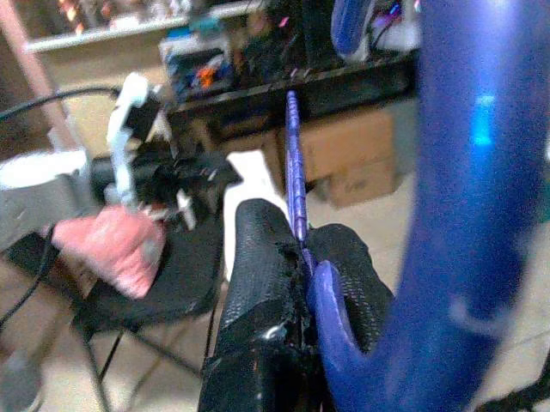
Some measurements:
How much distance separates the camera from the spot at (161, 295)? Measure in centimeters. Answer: Somewhere near 88.4 centimeters.
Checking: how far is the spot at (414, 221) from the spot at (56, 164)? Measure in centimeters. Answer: Best guess: 33.3 centimeters.
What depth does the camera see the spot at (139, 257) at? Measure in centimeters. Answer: The camera is 85.3 centimeters from the spot at (139, 257).
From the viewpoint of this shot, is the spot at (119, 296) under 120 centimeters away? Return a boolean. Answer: True
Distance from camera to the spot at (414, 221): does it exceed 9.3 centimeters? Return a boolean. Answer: False
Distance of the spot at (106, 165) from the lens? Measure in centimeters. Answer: Around 31.9 centimeters.
